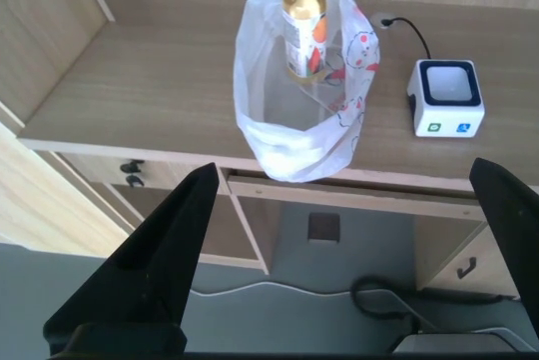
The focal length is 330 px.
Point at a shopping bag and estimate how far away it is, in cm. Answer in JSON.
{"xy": [296, 100], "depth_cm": 55.6}
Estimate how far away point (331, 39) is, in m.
0.578
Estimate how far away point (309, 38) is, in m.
0.512
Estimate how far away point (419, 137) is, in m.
0.521
